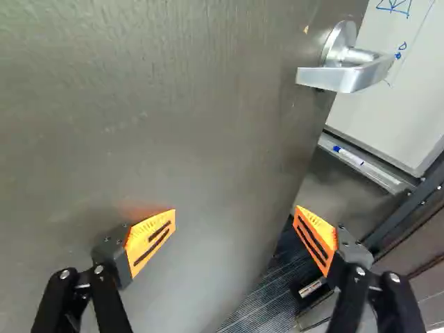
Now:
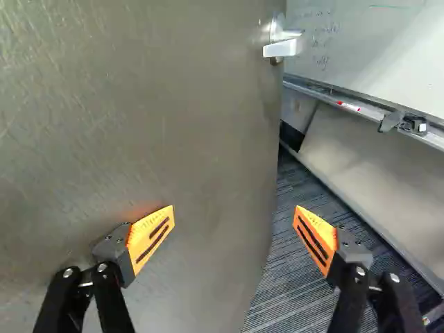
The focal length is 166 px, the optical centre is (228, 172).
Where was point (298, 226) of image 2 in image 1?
on the gripper
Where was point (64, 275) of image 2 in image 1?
on the gripper
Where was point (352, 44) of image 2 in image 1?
hidden
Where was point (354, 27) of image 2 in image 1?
hidden
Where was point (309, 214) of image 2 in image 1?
on the gripper
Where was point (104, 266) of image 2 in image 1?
on the gripper
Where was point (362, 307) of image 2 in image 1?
on the gripper
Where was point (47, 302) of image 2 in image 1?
on the gripper
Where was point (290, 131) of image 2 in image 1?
hidden
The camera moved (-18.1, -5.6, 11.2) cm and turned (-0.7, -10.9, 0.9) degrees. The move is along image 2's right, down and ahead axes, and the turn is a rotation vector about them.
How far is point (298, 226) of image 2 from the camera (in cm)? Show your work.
Same point in image 1: it moves with the camera, so can't triangulate
Depth by eye ≈ 17.0 cm
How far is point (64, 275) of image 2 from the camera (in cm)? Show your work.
Same point in image 1: it moves with the camera, so can't triangulate
Depth by eye ≈ 9.8 cm
